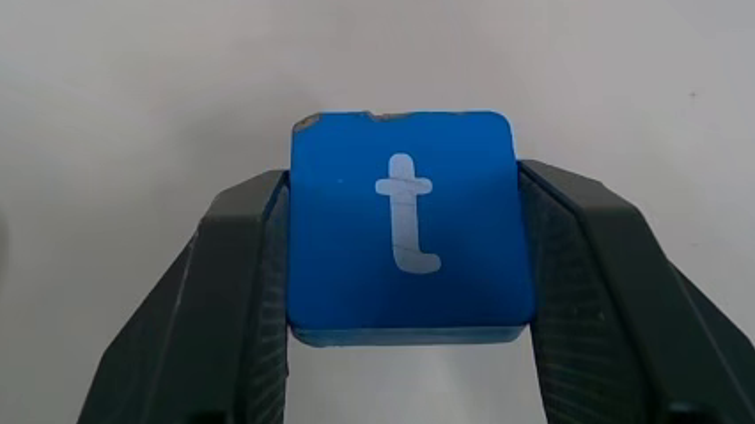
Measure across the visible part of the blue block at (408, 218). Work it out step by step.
Actual size ~ 3.1 cm
Endpoints: (407, 114), (411, 341)
Apparent size = sqrt((411 - 407)**2 + (341 - 114)**2) = 227 px
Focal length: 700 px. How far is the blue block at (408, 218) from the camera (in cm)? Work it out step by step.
Depth = focal length * actual size / apparent size = 700 * 3.1 / 227 = 9.6 cm
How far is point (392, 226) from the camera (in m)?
0.093
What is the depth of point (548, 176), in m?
0.092
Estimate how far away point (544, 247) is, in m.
0.085
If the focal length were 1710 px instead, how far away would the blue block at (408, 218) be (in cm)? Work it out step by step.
Depth = focal length * actual size / apparent size = 1710 * 3.1 / 227 = 23.4 cm
